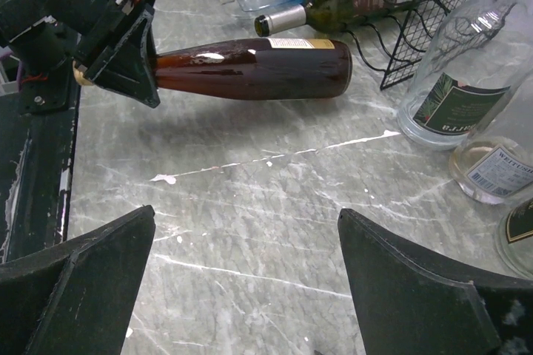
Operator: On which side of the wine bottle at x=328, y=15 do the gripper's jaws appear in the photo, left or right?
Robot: left
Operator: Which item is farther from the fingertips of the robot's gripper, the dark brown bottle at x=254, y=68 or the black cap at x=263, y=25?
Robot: black cap
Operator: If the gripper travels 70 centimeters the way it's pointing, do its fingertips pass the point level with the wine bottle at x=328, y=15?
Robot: yes
